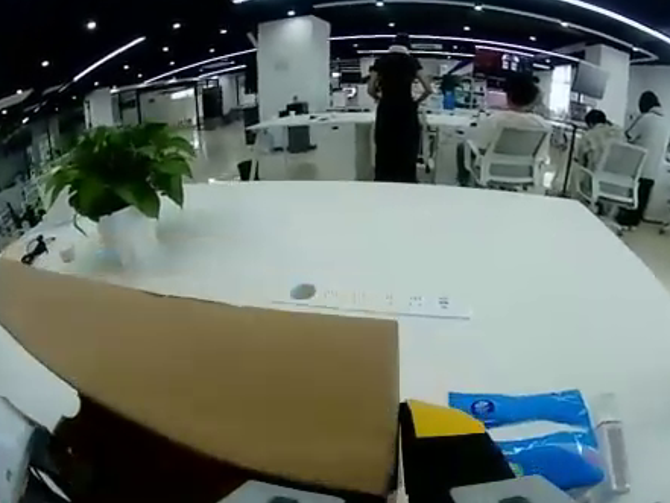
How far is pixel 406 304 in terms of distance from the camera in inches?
17.54

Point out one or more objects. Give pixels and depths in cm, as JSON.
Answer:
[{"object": "white tabletop", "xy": [485, 266], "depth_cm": 51.5}, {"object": "blue packet", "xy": [538, 433], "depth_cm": 18.2}]

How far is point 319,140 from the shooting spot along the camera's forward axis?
3177mm

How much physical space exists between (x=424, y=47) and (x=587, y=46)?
3.350m

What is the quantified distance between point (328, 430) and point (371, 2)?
223.35 inches

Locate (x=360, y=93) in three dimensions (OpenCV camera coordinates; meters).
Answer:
(0.359, -2.700, 4.997)

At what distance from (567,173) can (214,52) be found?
6.371 m

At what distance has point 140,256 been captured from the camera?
2.092ft

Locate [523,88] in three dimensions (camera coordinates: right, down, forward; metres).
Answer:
(1.239, -1.142, 1.709)

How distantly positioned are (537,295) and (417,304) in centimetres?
19.9

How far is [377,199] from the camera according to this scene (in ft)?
2.754

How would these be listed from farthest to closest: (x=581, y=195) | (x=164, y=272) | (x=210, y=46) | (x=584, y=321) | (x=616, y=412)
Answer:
1. (x=210, y=46)
2. (x=581, y=195)
3. (x=164, y=272)
4. (x=584, y=321)
5. (x=616, y=412)

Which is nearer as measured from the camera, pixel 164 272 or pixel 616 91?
pixel 164 272

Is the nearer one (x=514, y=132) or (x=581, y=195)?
(x=514, y=132)

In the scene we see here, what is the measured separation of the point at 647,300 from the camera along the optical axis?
0.361 meters

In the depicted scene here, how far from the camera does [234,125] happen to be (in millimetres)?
5573

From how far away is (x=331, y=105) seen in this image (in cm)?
529.5

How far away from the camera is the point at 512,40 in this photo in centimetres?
473.5
